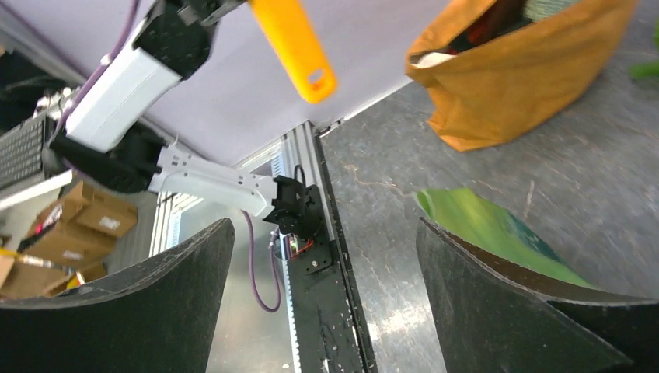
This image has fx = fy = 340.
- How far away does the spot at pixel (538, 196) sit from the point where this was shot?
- 51.0 cm
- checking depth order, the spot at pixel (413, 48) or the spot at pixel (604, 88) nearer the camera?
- the spot at pixel (413, 48)
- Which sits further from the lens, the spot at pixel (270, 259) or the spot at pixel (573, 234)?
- the spot at pixel (270, 259)
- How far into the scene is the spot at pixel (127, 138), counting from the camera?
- 45.1 cm
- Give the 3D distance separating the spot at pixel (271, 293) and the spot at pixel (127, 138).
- 39.8 cm
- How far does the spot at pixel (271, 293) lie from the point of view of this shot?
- 68.4 cm
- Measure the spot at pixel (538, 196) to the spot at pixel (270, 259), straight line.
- 51.9 cm
